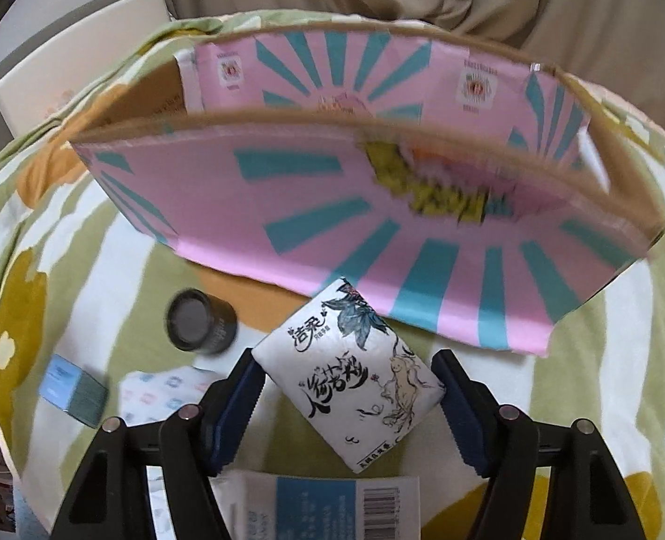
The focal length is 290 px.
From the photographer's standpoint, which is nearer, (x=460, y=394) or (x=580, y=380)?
(x=460, y=394)

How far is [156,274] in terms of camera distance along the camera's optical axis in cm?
20.5

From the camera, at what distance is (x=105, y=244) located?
0.229 meters

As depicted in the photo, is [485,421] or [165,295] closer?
[485,421]

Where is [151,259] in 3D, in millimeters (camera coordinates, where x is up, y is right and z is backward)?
(11, -157, -213)

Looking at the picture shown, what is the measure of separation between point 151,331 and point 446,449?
0.693 feet

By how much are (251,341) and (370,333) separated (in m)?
0.099

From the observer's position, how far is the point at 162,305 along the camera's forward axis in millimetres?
190

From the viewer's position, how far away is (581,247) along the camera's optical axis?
73 millimetres

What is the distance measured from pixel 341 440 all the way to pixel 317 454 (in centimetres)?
6.5

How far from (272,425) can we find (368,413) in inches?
3.28

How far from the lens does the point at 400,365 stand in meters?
0.094

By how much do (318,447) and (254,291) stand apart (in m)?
0.106

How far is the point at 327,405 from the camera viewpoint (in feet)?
0.302

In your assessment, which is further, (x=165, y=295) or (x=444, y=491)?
(x=165, y=295)

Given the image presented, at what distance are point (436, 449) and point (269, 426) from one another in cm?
9.6

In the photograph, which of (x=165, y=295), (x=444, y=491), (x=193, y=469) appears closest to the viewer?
(x=193, y=469)

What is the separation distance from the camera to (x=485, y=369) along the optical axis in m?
0.145

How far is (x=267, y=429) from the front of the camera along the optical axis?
14.5 cm

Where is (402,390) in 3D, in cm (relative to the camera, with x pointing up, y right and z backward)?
(-4.2, 2.4, -9.1)

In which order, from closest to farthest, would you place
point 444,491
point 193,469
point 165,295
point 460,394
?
point 193,469 < point 460,394 < point 444,491 < point 165,295

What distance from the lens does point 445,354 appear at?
3.92 inches

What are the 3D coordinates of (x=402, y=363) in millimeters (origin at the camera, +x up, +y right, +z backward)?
(-32, 25, -94)
